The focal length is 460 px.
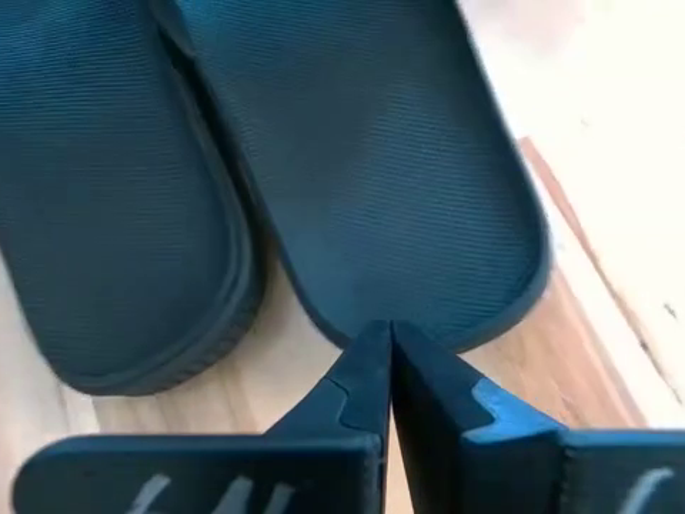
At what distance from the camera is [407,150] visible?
0.136 meters

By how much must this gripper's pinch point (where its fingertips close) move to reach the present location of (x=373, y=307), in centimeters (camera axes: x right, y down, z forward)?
(-0.3, -0.5, 1.9)

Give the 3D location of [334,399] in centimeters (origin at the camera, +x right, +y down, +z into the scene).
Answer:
(-0.1, 2.0, 6.6)

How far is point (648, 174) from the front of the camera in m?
0.154

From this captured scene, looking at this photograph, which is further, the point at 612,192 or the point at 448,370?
the point at 612,192

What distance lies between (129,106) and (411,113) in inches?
3.67

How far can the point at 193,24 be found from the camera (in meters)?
0.155

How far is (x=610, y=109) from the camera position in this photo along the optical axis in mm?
161

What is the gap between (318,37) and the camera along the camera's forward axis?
0.149 metres

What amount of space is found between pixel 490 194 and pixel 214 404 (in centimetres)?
11.2

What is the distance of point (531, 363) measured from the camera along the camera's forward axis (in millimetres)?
146

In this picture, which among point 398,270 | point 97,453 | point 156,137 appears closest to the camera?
point 97,453

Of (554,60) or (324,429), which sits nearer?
(324,429)

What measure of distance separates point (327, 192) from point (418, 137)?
31 millimetres

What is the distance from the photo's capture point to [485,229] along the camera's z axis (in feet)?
0.419

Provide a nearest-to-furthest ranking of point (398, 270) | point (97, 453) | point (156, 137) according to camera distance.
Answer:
1. point (97, 453)
2. point (398, 270)
3. point (156, 137)

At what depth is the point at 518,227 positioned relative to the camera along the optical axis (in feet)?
0.419

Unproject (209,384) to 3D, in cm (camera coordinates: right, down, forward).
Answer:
(-4.6, 4.4, 15.9)

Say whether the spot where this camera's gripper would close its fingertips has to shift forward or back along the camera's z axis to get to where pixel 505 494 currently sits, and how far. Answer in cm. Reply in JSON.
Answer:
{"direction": "back", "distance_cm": 6.4}

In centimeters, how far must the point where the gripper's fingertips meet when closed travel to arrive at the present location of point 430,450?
4.0

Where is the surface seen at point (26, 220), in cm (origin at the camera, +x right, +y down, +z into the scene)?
(-10.4, -1.2, 15.2)

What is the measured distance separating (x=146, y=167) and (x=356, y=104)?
0.230 ft

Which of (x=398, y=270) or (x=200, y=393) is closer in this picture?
(x=398, y=270)

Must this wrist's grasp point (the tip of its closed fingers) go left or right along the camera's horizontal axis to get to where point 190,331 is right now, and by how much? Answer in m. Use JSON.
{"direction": "left", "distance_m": 0.057}

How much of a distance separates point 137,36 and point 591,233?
0.548 ft

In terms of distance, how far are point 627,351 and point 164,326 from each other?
0.143 m

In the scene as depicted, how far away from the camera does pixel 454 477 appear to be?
0.060 metres
